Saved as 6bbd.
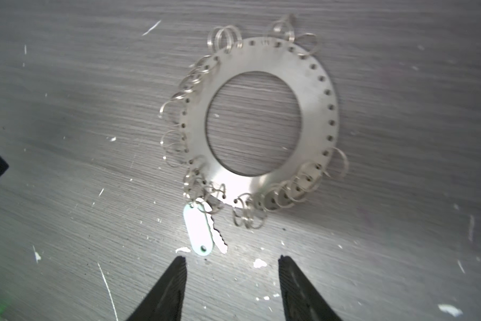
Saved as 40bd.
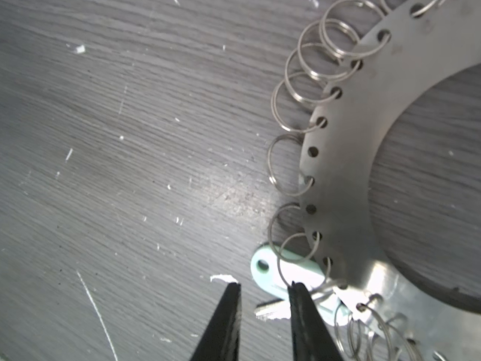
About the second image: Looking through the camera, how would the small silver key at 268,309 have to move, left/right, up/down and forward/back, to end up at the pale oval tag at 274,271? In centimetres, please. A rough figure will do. right by 0 cm / up by 2 cm / back by 1 cm
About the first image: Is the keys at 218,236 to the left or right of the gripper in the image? left
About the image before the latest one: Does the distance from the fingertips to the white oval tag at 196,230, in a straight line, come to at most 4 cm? no
